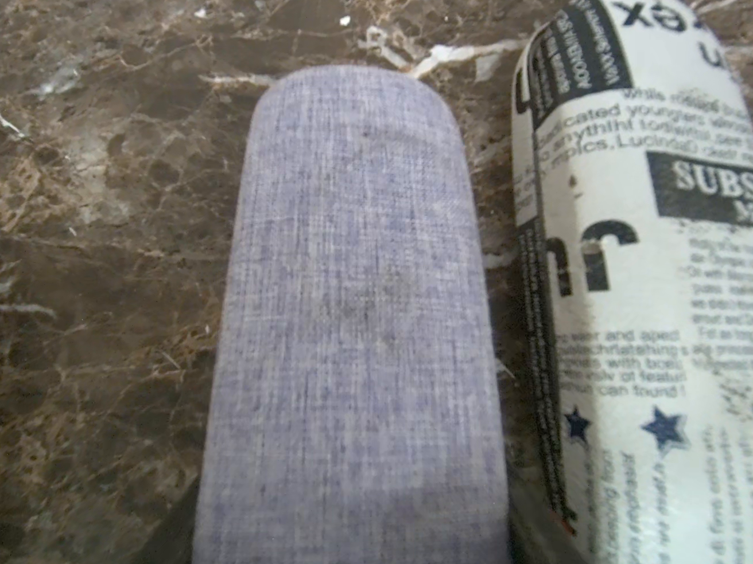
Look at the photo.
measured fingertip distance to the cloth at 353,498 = 3.2 cm
